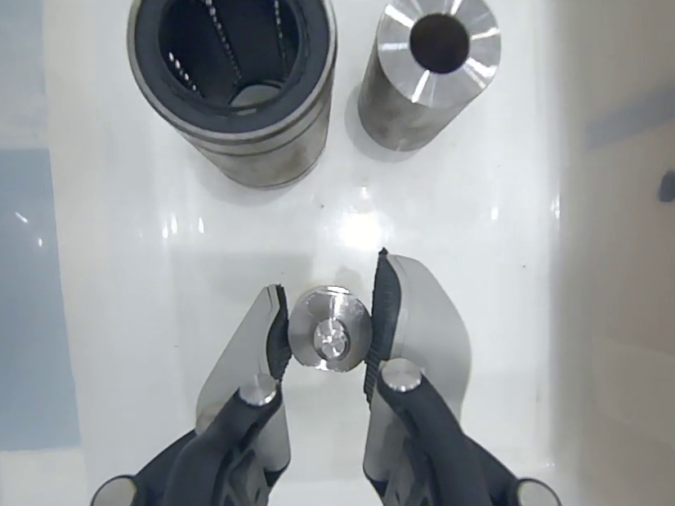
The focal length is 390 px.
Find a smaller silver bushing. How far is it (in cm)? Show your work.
Position in the image: (439, 43)
Opposite edges: (372, 51), (489, 83)
Apparent size = sqrt((489 - 372)**2 + (83 - 51)**2) = 121 px
True size ~ 3.6 cm
Depth = focal length * true size / apparent size = 390 * 3.6 / 121 = 11.6 cm
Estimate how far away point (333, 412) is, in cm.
17.6
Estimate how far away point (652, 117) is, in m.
0.122
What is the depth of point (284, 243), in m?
0.168
